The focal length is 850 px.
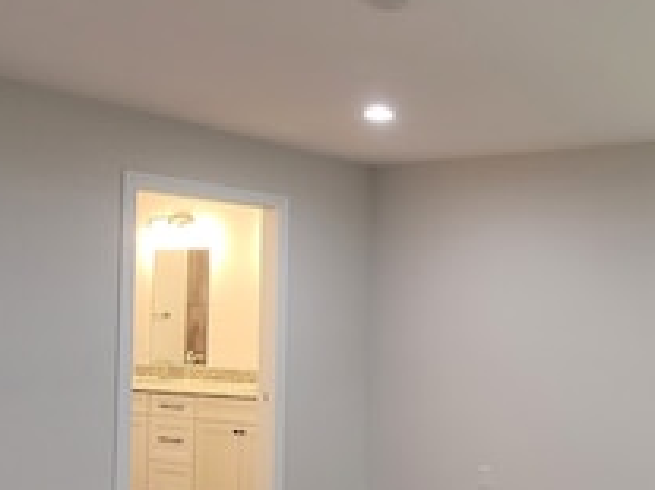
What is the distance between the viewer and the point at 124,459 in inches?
176

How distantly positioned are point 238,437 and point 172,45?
120 inches

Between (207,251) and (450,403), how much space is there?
2146 mm

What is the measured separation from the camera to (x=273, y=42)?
3211 mm

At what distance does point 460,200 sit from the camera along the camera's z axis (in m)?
5.39

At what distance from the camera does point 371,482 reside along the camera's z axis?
18.9 ft

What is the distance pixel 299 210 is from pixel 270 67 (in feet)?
6.16

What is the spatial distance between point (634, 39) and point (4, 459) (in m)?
3.12

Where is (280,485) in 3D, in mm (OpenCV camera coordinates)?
(-229, 1408, 5189)

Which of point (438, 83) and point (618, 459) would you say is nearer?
point (438, 83)

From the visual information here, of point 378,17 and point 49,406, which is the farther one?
point 49,406

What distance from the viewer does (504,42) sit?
2973 millimetres

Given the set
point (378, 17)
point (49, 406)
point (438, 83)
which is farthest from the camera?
point (49, 406)

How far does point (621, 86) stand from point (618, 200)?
4.57ft

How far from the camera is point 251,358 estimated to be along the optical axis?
20.3 feet

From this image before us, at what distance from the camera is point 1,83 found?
4.13 m

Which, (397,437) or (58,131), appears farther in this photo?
(397,437)

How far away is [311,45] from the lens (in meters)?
3.21

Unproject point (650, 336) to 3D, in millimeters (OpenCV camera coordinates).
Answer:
(1799, 513, 4494)

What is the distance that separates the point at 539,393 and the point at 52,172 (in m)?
2.76

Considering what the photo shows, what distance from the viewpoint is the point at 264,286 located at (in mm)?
5275

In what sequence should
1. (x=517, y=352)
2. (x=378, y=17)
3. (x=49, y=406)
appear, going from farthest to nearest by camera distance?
1. (x=517, y=352)
2. (x=49, y=406)
3. (x=378, y=17)

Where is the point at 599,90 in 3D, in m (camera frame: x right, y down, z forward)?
(1.15, -0.67, 3.49)
